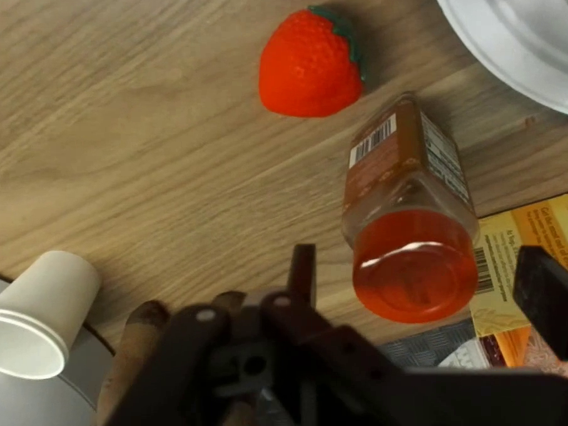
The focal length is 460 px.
Tell me how wide the red-orange strawberry-shaped toy at (309, 66) is.
=> 45 mm
For this image, determine the depth of the red-capped spice bottle at (408, 181).
=> 170 mm
Length of the straight line joining the red-capped spice bottle at (408, 181) and the red-orange strawberry-shaped toy at (309, 66)?
=> 62 mm
